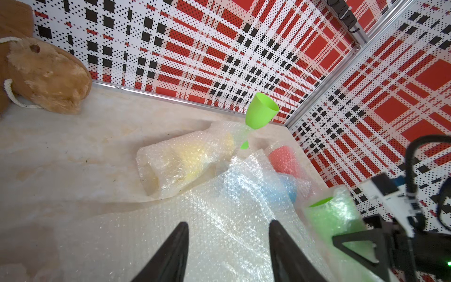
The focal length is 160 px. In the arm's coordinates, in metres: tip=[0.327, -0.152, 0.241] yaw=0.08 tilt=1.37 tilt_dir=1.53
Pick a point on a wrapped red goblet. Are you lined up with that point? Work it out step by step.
Wrapped red goblet: pixel (283, 161)
Where the gripper would land if it went straight down: below the image
Gap right in the image ≈ 0.283 m
Gap up in the image ≈ 0.296 m
Image right, in the arm's axes = (cos(yaw), sin(yaw)) = (cos(0.08), sin(0.08)) = (0.997, 0.080)
Image up, in the arm's axes = (-sin(yaw), cos(yaw)) = (-0.080, 0.997)
Move = gap right × image right + gap up × image up = 0.283 × (0.997, 0.080) + 0.296 × (-0.080, 0.997) = (0.258, 0.318) m
New position = tip + move = (0.327, -0.152) + (0.258, 0.318) = (0.585, 0.166) m
Length of the move = √(0.258² + 0.318²) = 0.409 m
Lined up (within 0.02 m)? 0.409 ≥ 0.02, so no
